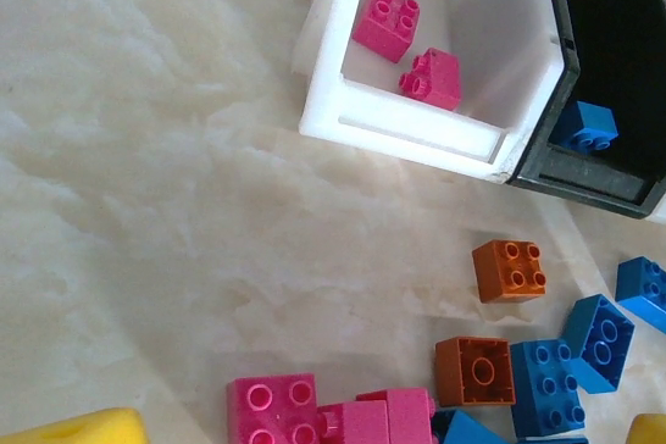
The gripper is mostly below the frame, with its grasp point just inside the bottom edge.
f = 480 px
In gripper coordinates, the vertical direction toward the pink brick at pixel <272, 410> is down.
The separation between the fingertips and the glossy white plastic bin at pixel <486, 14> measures 284 mm.
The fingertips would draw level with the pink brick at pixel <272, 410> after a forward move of 70 mm.
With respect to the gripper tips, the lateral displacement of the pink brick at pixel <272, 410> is 43 mm left.
